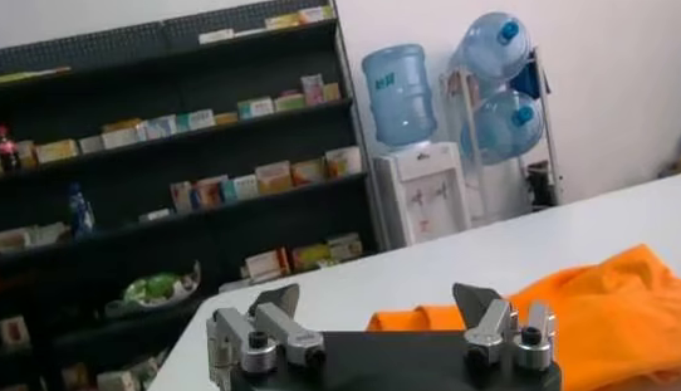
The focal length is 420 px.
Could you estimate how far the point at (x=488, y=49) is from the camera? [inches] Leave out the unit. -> 62.0
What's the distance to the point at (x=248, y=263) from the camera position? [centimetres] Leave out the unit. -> 182.5
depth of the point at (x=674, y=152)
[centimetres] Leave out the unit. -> 215.4
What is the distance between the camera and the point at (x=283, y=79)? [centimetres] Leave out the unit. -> 186.0
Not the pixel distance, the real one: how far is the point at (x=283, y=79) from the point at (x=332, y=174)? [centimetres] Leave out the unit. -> 47.7
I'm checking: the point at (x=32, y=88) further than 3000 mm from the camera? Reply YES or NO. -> NO
